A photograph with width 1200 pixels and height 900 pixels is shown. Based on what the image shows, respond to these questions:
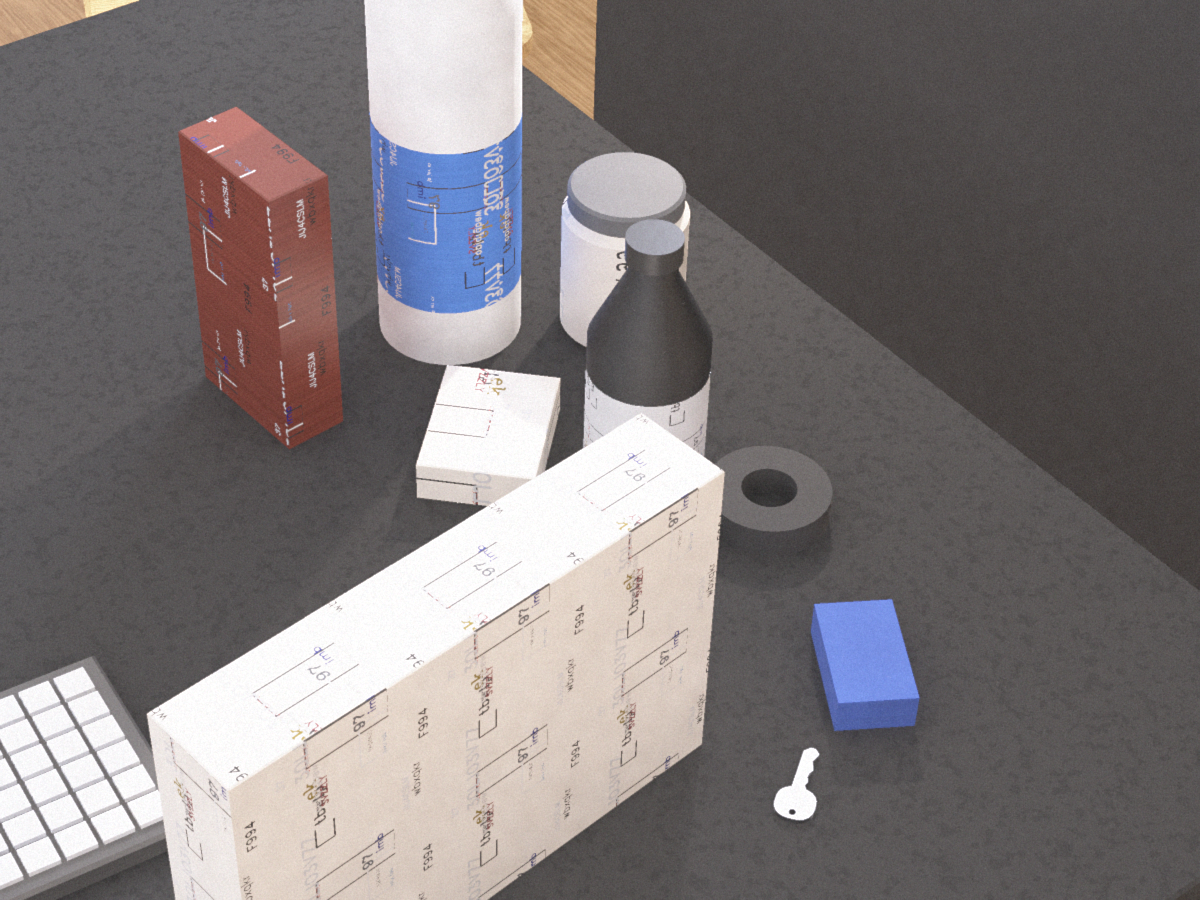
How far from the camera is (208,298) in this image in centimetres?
135.4

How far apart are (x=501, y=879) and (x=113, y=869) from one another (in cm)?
18.7

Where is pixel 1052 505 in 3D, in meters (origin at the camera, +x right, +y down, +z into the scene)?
(0.261, 0.032, 1.342)

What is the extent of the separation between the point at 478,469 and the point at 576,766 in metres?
0.248

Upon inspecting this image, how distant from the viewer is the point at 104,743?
1.168 meters

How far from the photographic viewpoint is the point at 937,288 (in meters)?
1.801

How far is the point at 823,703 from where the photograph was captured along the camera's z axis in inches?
48.19

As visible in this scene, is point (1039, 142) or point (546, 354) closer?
point (546, 354)

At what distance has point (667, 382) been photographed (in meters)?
1.196

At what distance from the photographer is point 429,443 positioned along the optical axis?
132.8 cm

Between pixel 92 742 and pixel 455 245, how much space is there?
370 millimetres

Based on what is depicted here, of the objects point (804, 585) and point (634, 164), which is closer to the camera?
point (804, 585)

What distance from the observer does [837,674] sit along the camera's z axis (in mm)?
1210

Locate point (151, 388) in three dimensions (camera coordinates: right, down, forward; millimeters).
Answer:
(-269, -37, 1398)

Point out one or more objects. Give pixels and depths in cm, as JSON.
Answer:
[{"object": "block", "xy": [864, 665], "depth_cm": 121.6}, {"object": "key", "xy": [798, 793], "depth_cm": 117.4}]

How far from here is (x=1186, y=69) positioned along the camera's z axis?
4.916 ft

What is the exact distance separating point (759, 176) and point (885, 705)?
0.820m

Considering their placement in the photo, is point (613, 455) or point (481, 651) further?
point (613, 455)
